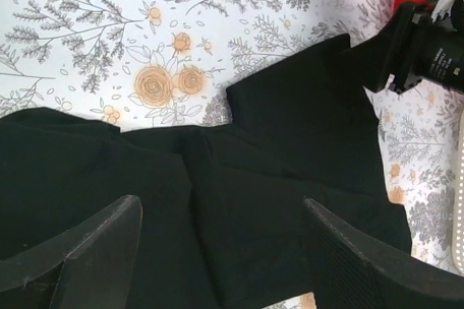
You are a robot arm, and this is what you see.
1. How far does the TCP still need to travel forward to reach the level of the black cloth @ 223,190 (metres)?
0.150
